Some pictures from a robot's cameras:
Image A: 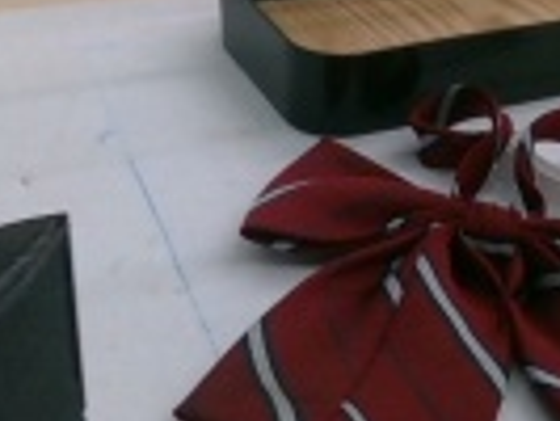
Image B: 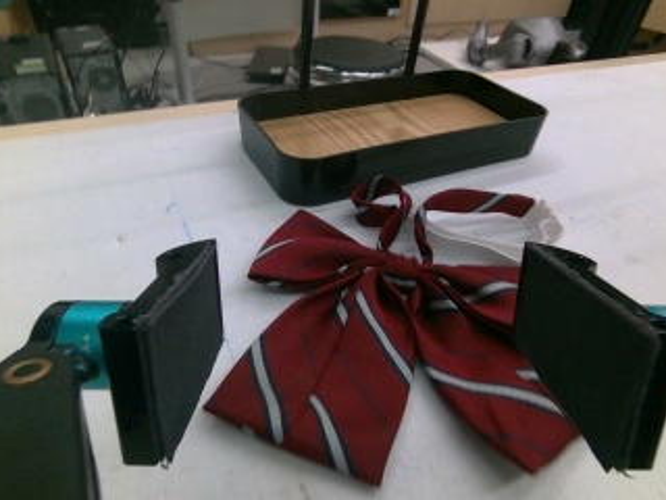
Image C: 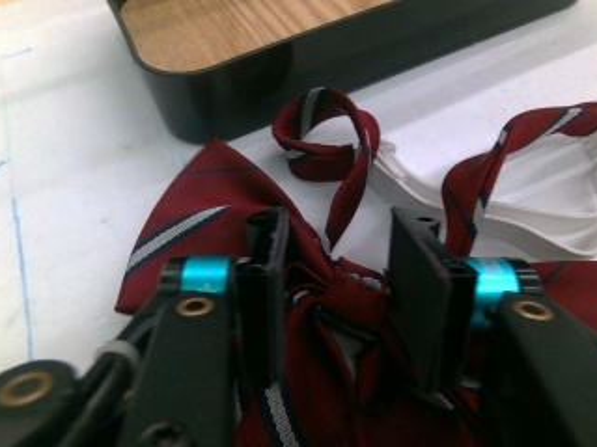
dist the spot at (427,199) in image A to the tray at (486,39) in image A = 3.3 in
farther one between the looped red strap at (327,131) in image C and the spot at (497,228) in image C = The looped red strap at (327,131) in image C
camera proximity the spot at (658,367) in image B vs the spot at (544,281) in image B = The spot at (658,367) in image B
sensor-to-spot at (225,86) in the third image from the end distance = 13.2 in
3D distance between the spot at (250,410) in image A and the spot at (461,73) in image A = 6.2 in
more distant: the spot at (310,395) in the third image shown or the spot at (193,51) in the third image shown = The spot at (193,51) in the third image shown
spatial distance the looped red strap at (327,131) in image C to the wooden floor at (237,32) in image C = 2.4 in
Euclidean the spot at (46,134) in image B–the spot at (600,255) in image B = 14.6 in
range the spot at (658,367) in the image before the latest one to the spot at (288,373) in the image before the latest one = 4.7 in
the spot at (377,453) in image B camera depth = 5.8 in
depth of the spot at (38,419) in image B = 2.0 in
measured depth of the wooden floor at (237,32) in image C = 6.5 in
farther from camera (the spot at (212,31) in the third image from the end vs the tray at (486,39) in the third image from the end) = The spot at (212,31) in the third image from the end
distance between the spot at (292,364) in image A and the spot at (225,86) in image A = 6.0 in
